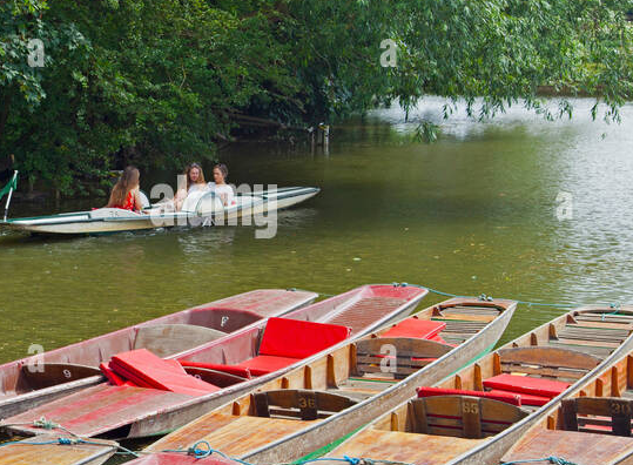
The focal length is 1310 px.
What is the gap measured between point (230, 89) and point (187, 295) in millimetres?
10046

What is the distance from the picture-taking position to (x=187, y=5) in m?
23.9

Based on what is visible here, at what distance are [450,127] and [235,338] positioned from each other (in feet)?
86.0

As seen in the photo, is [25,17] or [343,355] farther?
[25,17]

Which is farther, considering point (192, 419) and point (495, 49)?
point (495, 49)

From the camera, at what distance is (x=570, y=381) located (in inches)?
439

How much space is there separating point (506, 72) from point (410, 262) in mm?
4621

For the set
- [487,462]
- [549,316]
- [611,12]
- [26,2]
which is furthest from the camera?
[611,12]

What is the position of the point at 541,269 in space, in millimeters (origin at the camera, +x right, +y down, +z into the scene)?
(2974, 495, 17672)

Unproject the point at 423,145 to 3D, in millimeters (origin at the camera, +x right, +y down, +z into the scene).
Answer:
(2638, -2171, 33022)

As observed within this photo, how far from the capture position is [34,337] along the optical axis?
45.0ft

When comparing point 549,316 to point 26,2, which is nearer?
point 549,316

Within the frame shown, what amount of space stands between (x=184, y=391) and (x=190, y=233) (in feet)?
33.4

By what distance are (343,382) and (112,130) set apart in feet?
44.0

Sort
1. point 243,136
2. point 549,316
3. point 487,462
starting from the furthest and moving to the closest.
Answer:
point 243,136 > point 549,316 > point 487,462

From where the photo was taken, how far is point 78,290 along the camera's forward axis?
16.2 metres

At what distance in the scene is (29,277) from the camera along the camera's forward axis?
1689 centimetres

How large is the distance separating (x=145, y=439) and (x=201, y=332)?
203 centimetres

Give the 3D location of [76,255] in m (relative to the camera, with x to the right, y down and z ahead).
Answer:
(-3.42, 0.33, 18.55)

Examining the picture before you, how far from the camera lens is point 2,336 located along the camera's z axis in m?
13.8

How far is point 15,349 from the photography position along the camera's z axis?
43.5 feet

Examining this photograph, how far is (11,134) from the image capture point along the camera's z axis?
24082 mm

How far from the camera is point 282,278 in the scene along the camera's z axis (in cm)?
1704
